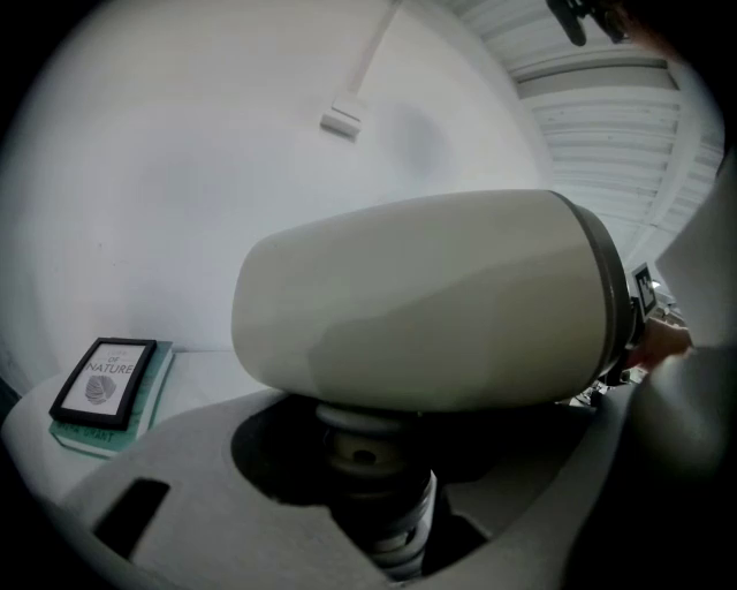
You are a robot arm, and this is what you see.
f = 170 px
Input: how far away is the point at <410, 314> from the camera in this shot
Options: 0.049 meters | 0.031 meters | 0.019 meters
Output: 0.049 meters
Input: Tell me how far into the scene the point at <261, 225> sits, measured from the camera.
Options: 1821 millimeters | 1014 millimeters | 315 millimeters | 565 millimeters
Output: 315 millimeters
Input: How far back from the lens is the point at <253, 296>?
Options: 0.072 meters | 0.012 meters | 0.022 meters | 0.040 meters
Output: 0.072 meters
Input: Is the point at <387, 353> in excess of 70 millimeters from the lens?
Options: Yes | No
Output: No
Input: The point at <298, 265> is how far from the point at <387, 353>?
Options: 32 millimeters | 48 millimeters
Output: 48 millimeters
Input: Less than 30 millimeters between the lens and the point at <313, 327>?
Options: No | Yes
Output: No
